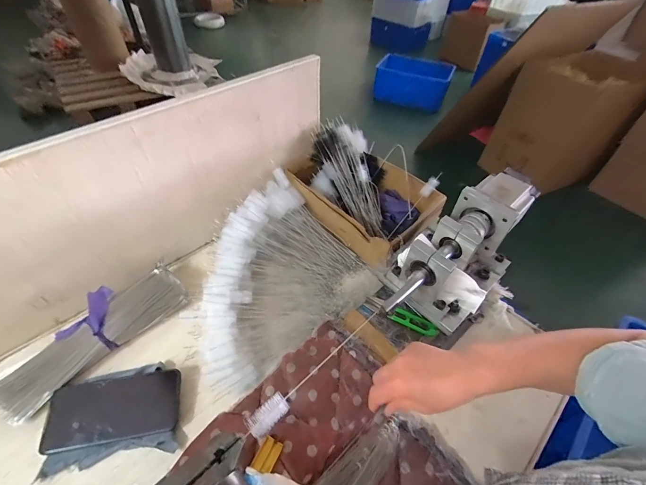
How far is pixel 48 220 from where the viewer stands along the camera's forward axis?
42.3 cm

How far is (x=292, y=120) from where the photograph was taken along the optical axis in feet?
2.042

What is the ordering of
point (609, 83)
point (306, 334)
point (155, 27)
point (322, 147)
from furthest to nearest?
point (155, 27) → point (609, 83) → point (322, 147) → point (306, 334)

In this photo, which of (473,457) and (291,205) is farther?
(291,205)

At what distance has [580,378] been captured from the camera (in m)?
0.307

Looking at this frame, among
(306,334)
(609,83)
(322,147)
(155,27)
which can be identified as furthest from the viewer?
(155,27)

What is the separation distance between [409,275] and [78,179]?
1.530 ft

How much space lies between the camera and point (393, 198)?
2.175ft

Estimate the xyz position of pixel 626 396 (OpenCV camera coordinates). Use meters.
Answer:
(0.263, 0.133, 0.270)

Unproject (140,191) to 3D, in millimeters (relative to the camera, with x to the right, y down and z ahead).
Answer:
(-278, -78, 481)

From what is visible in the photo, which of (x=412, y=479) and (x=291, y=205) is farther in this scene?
(x=291, y=205)

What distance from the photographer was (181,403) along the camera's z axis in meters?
0.438

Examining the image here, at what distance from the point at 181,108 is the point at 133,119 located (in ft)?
0.222

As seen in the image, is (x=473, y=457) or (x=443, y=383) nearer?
(x=443, y=383)

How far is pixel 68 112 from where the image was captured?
2.120 meters

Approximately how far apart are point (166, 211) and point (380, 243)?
14.29 inches

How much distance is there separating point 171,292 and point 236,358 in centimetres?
16.9

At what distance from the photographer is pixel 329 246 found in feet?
1.982

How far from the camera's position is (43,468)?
38.2 cm

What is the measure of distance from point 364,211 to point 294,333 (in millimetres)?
276

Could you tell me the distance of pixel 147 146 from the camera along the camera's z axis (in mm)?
457

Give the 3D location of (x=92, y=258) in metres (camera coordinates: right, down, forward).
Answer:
(-0.357, 0.024, 0.489)

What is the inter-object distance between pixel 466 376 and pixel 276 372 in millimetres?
228
